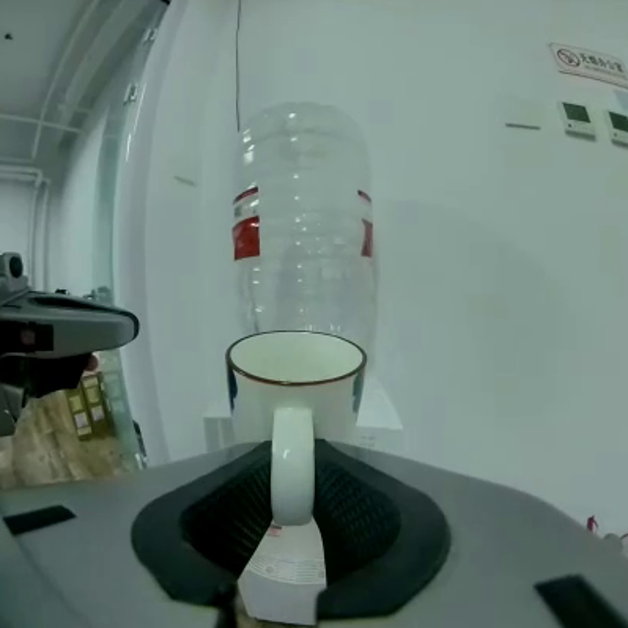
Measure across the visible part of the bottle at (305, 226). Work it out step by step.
Real span ≈ 20.9 cm
Edge pixels: (233, 226), (372, 226)
Apparent span = 372 - 233 = 139 px
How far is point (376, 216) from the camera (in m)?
0.51
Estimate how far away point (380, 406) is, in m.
0.37
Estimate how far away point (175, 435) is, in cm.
78.4
